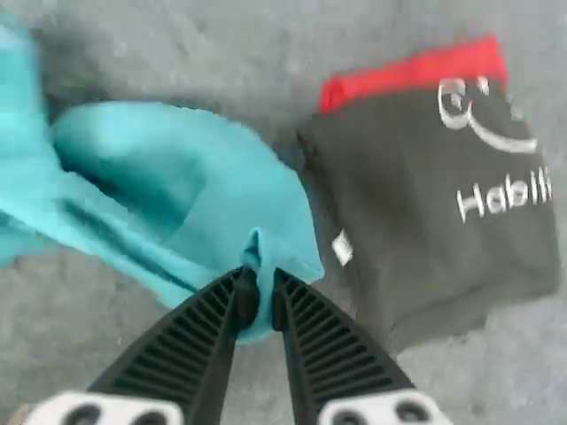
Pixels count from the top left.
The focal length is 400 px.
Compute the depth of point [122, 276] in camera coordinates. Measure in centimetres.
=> approx. 25.7 cm
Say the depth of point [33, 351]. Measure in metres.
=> approx. 0.247 m
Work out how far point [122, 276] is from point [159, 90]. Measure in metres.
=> approx. 0.121 m
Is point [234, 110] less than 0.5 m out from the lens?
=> yes
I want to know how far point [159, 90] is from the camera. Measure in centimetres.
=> approx. 25.4 cm
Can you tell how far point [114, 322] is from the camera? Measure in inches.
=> approx. 10.1 in
